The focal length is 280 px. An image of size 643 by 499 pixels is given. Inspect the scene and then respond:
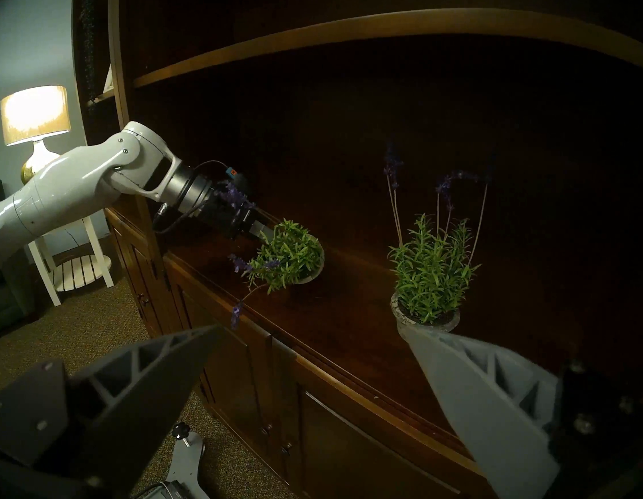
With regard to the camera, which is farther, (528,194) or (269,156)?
(269,156)

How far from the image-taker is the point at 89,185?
0.363 meters

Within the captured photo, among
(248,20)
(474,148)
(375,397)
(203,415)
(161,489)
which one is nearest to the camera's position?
(375,397)

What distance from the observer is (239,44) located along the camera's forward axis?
28.8 cm

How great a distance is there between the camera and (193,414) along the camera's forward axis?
103.4 cm

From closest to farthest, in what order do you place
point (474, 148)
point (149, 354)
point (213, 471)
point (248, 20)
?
point (149, 354)
point (474, 148)
point (248, 20)
point (213, 471)

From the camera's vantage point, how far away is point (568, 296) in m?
0.401

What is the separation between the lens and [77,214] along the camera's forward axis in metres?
0.383

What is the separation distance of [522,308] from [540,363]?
10.7cm

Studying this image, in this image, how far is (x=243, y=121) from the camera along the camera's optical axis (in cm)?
73.7

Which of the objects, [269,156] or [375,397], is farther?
[269,156]

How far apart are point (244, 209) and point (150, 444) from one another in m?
0.436

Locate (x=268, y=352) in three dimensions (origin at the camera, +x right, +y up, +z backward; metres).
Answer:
(-0.090, -0.175, -0.464)

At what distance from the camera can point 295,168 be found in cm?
68.7

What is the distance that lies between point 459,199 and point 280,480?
0.950 m

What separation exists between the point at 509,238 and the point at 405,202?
0.635ft

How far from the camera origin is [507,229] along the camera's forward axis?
1.434ft

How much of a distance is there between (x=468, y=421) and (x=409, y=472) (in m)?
0.374

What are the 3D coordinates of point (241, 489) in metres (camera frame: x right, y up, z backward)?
(-0.264, -0.803, -0.803)

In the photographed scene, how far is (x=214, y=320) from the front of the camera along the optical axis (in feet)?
1.908

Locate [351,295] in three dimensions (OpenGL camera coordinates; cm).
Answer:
(5.8, -8.8, -53.4)

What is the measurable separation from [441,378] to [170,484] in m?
1.031

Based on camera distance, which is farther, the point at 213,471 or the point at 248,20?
the point at 213,471
